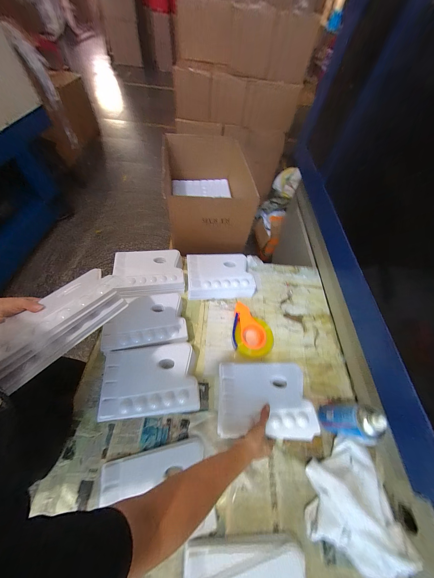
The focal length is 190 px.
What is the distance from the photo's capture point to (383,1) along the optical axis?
68.1cm

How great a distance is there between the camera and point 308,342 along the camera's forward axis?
0.639m

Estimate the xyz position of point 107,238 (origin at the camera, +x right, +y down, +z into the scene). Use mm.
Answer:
(-977, -455, 1697)

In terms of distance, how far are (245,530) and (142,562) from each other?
30.4 centimetres

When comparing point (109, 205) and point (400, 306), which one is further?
point (109, 205)

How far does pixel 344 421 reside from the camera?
1.408 feet

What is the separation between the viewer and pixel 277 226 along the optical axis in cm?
150.1

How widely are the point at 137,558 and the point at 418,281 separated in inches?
43.87

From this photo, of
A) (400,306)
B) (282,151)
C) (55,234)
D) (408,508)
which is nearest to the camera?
(408,508)

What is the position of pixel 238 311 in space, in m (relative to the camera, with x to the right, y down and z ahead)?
(0.072, 0.075, 0.621)

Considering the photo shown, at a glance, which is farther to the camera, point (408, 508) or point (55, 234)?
point (55, 234)

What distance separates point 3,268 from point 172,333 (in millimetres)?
1734

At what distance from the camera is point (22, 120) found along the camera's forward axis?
4.592ft

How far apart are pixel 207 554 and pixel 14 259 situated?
6.779 feet

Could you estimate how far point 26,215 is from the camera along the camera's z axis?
156.7 centimetres

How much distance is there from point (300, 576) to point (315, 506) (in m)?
0.108

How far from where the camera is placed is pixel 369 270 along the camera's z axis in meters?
0.873

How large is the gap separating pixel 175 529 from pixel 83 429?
14.05 inches

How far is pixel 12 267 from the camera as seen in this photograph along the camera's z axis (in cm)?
146.8

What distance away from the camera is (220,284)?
2.200 ft

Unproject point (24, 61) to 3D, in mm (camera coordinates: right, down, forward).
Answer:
(-1452, -1713, 1429)

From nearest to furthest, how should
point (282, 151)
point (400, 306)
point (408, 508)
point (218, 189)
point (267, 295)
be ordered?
1. point (408, 508)
2. point (267, 295)
3. point (400, 306)
4. point (218, 189)
5. point (282, 151)

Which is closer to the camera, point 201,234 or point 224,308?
point 224,308
